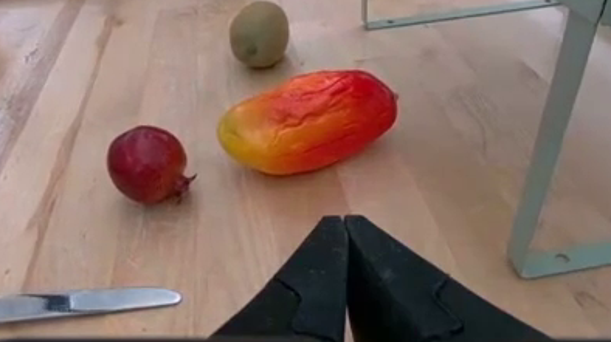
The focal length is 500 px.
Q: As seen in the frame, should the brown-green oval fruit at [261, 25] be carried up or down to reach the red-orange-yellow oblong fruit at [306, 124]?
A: down
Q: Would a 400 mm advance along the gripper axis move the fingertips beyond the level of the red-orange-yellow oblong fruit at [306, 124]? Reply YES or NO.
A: YES
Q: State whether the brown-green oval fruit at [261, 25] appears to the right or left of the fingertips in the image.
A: left
